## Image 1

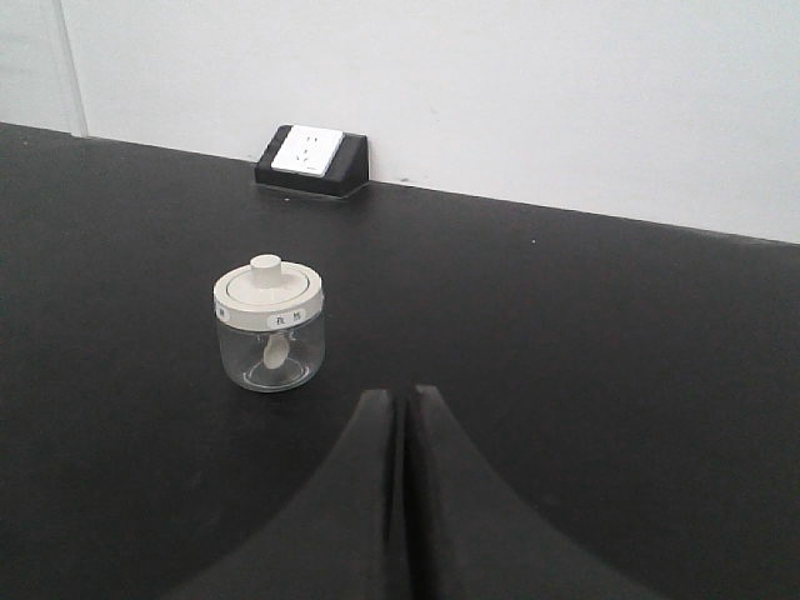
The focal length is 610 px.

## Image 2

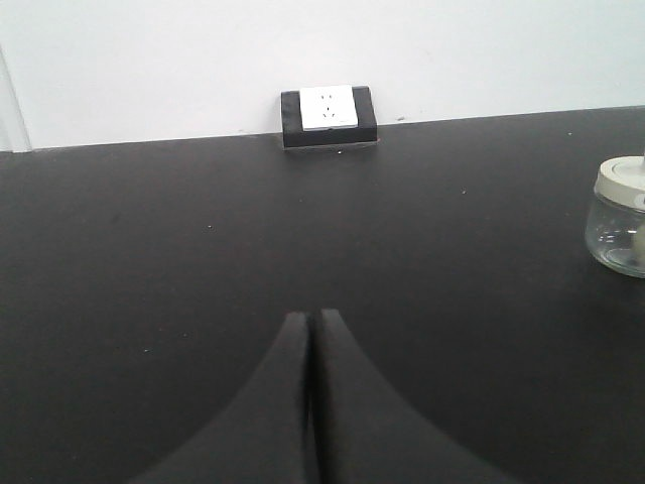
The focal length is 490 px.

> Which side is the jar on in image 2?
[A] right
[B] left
A
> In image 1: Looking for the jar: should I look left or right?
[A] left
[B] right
A
